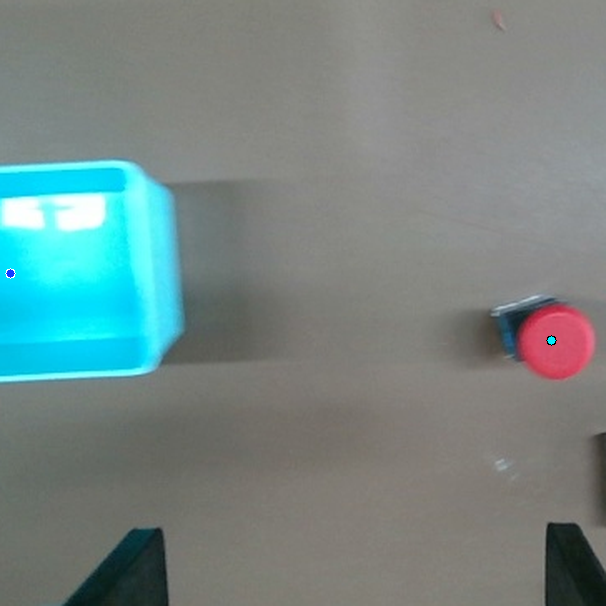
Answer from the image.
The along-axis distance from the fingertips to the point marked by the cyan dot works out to 16.8 cm.
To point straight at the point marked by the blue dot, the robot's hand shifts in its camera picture up.
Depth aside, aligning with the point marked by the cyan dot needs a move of 8.8 cm right and 2.5 cm up.
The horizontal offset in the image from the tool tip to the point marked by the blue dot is 22.7 cm left.
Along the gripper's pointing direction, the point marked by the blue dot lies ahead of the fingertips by 23.1 cm.
